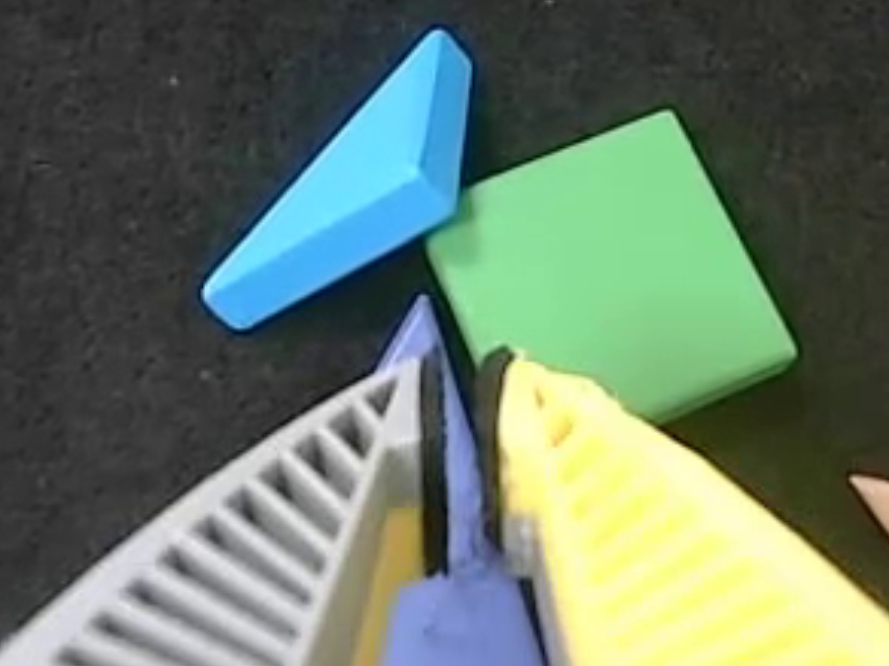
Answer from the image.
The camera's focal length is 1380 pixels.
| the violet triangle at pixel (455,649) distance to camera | 14.9 cm |
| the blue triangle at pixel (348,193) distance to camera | 16.5 cm |
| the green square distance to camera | 16.8 cm |
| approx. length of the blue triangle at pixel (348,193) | 4.0 cm |
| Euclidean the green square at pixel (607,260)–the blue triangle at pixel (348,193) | 3.2 cm |
